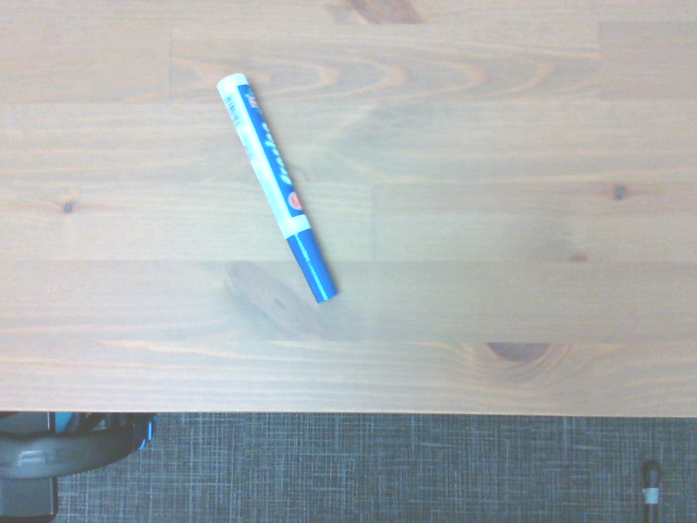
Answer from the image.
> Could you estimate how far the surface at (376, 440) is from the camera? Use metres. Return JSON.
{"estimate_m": 1.092}
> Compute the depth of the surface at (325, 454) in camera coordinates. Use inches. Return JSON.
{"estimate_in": 43.0}
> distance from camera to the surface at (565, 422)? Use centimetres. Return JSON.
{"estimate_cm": 109.0}
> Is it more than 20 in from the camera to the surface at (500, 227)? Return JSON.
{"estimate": false}
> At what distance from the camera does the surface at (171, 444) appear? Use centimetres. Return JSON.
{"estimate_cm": 110.0}
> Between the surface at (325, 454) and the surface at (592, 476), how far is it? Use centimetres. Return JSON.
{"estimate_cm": 43.8}
